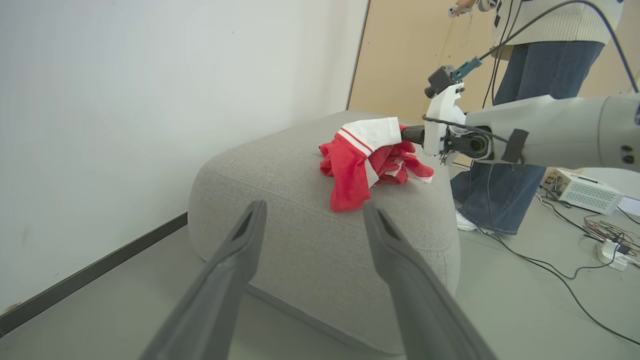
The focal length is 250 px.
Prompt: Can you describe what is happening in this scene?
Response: A white robot arm is gripping a red and white cloth item that rests on a grey upholstered piece of furniture beside a pale wall. Two dark gripper fingers reach in from the bottom of the view. A person in jeans stands behind the arm, with cables and a boxy device on the floor nearby.

Prompt: Is it the seat at pixel (280, 219) or the point at (182, 120) that's farther from the camera? Tell me briefly.
Response: The point at (182, 120), I'd say.

Prompt: Say how far the seat at pixel (280, 219) is from the point at (182, 120). Tell me briefly.
Response: Around 45.9 cm.

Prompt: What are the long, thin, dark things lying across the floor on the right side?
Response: Cables

Prompt: From where this photo was taken, how far away is the point at (300, 234)? Tell me briefly.
Response: Maybe 42.6 cm.

